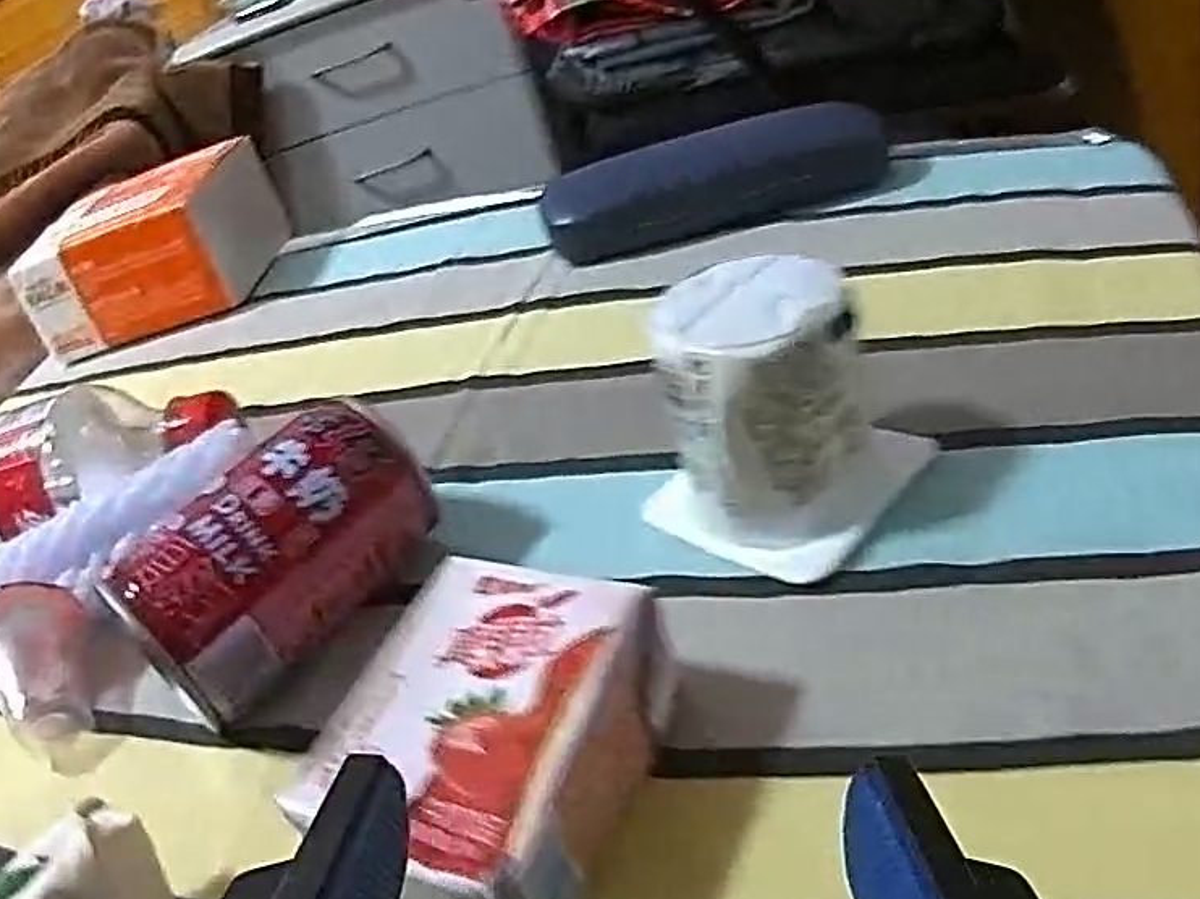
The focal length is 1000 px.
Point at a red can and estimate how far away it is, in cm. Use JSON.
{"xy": [319, 516], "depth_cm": 23.8}
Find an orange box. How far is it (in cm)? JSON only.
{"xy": [149, 253], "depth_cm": 43.8}
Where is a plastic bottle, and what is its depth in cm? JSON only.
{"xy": [59, 450], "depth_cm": 29.1}
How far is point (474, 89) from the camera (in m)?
1.020
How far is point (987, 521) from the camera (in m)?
0.232
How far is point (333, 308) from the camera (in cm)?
43.1
